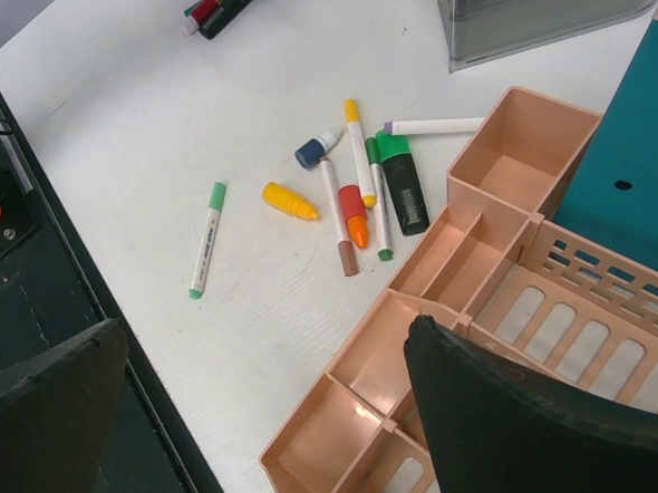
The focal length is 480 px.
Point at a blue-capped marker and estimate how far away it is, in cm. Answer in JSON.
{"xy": [309, 155], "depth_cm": 45.8}
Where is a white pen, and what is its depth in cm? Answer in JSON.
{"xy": [218, 195], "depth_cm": 49.2}
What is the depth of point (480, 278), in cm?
37.7
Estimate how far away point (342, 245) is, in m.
0.424
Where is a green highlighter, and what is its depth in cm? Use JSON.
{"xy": [398, 164], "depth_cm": 42.6}
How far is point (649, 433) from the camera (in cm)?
6.1
